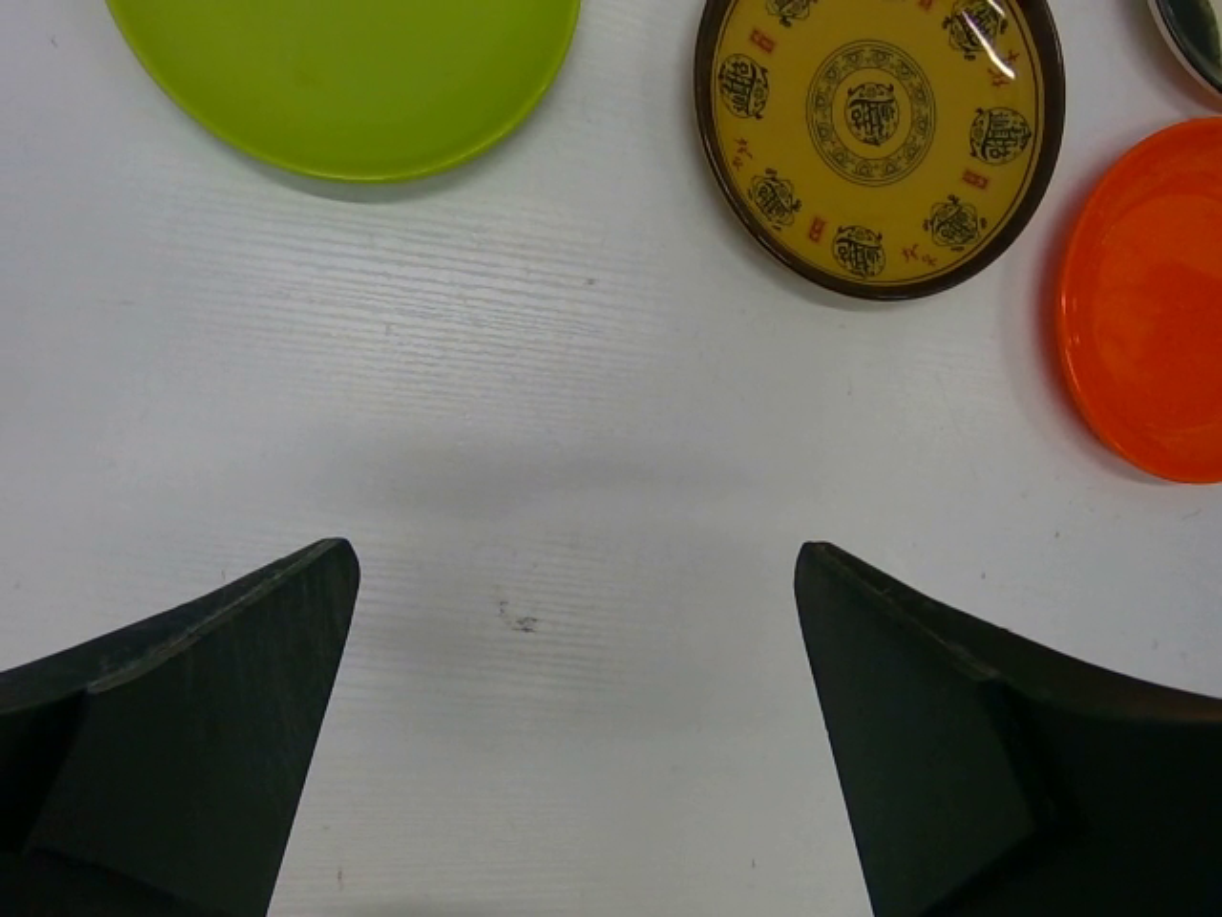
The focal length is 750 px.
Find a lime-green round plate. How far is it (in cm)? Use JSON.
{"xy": [344, 77], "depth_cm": 25.0}
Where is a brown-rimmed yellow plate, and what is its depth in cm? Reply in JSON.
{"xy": [879, 134], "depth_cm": 28.8}
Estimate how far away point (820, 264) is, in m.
0.28
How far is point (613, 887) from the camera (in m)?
0.30
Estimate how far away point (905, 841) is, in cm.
9.7
